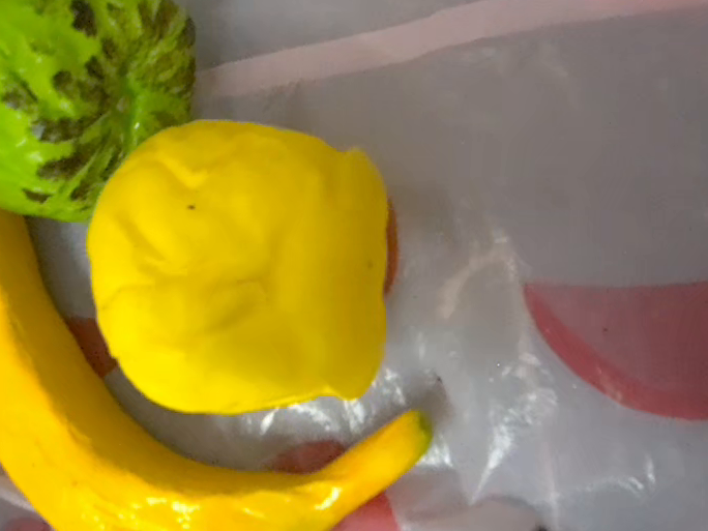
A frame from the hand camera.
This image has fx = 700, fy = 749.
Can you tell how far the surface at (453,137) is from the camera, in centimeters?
18.8

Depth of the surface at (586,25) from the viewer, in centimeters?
18.1

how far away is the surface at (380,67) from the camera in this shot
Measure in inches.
7.6

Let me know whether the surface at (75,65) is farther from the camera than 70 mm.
Yep

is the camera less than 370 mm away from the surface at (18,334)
Yep

